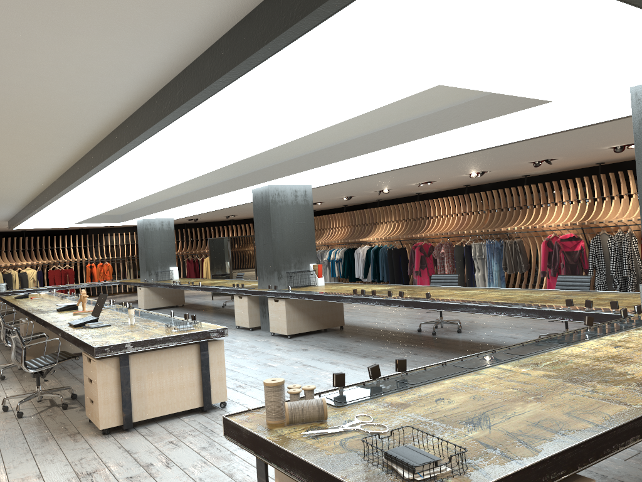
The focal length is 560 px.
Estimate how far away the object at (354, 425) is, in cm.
214.3
